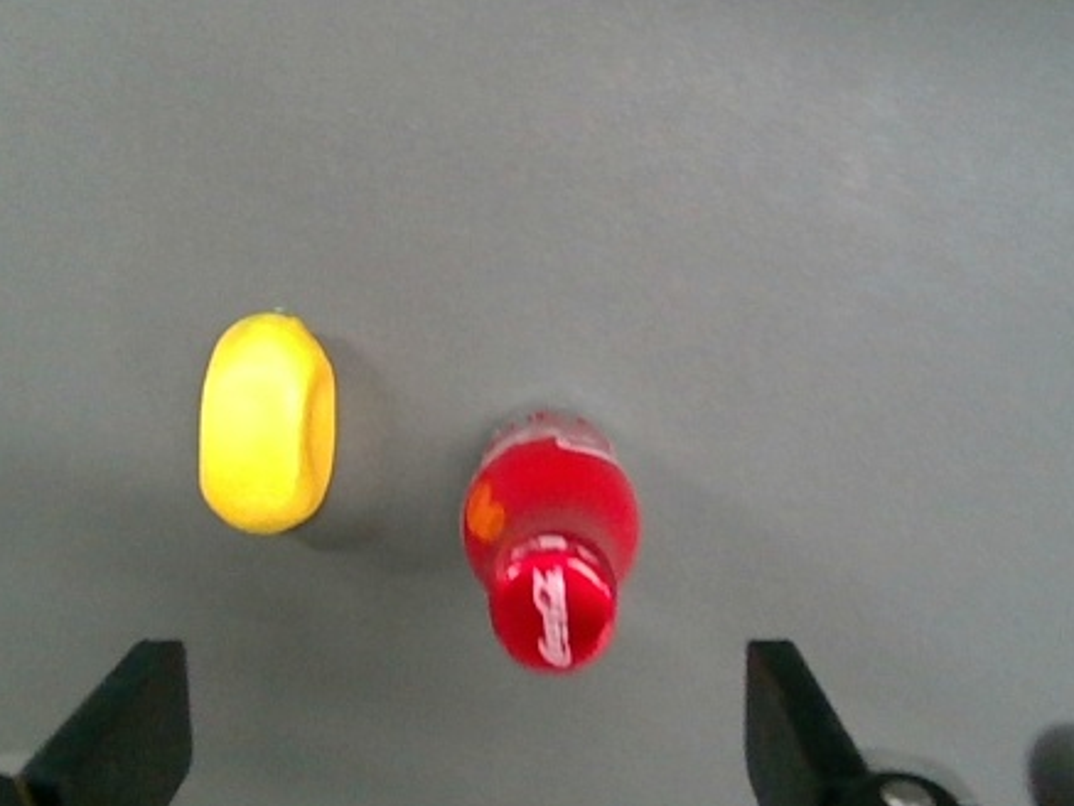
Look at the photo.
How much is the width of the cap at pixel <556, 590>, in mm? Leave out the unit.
25
